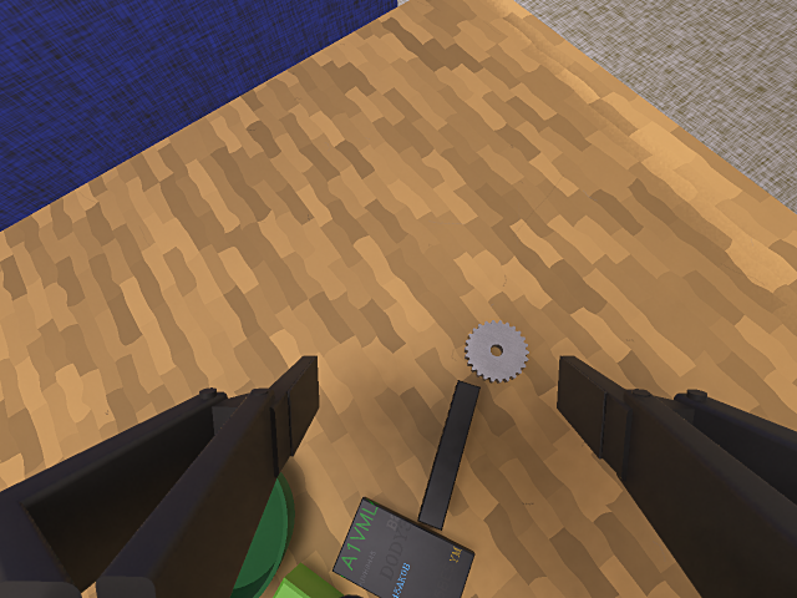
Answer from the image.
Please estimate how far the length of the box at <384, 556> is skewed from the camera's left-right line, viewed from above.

23°

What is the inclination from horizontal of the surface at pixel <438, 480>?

1°

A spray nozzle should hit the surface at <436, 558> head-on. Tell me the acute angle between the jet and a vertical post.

0°

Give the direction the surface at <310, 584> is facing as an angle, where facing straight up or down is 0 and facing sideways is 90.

90°

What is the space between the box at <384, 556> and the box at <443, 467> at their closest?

0.005 m

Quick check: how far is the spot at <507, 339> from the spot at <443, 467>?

0.091 m

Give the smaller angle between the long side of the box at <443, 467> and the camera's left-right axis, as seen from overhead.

71°

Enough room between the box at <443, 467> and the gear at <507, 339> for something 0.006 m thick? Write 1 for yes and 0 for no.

1

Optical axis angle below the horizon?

69°

